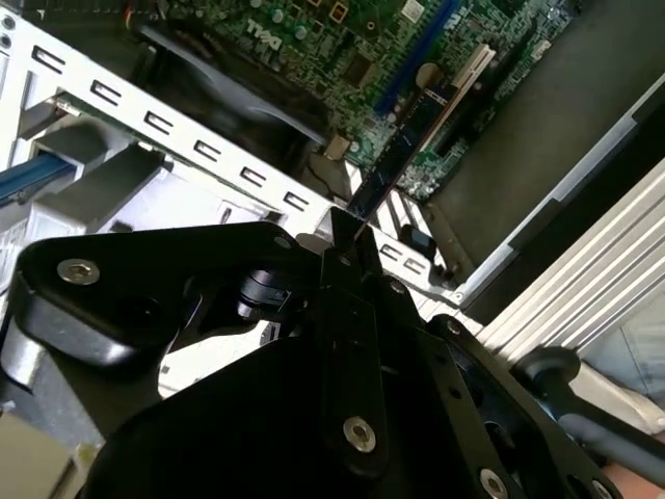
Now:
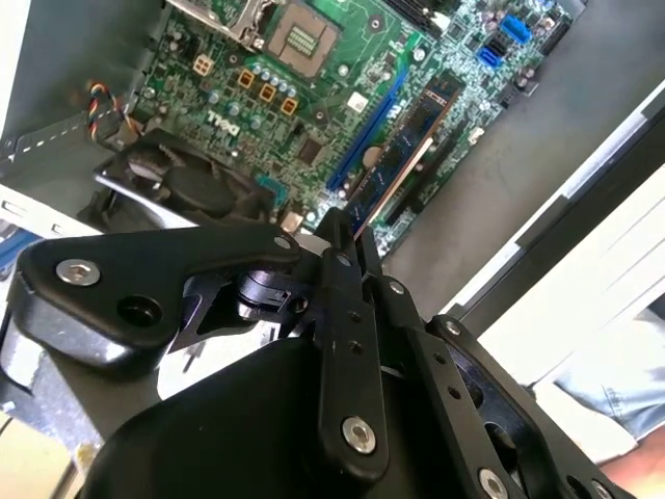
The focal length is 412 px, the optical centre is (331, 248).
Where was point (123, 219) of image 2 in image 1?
[171, 93]
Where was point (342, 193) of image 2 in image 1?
[392, 118]
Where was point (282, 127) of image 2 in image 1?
[328, 40]
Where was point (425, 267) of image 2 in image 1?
[487, 193]
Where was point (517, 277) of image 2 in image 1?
[630, 160]
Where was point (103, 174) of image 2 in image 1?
[151, 27]
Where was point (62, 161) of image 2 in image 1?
[96, 37]
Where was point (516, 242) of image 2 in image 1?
[632, 118]
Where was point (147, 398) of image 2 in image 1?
on the gripper
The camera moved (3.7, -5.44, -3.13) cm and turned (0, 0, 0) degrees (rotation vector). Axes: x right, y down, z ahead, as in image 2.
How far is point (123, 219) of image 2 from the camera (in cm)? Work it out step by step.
Same point in image 1: (171, 93)
Lens distortion: small
Corrected for the turn = (171, 93) rotated by (0, 0, 0) degrees = (171, 93)
Disparity in y = 93 - 219 = -126 px
Pixels from centre = 93 - 248 = -155 px
Depth = (focal length * move down - pixels from centre * move ahead) / disparity = (412 * (-5.44) - (-155) * (-3.13)) / (-126) = (-2241.28 - 485.15) / (-126) = -2726.43 / (-126) = 21.6 cm
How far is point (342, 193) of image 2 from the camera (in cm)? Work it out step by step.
Same point in image 1: (392, 118)
Lens distortion: small
Corrected for the turn = (392, 118) rotated by (0, 0, 0) degrees = (392, 118)
Disparity in y = 118 - 193 = -75 px
Pixels from centre = 118 - 248 = -130 px
Depth = (focal length * move down - pixels from centre * move ahead) / disparity = (412 * (-5.44) - (-130) * (-3.13)) / (-75) = (-2241.28 - 406.9) / (-75) = -2648.18 / (-75) = 35.3 cm
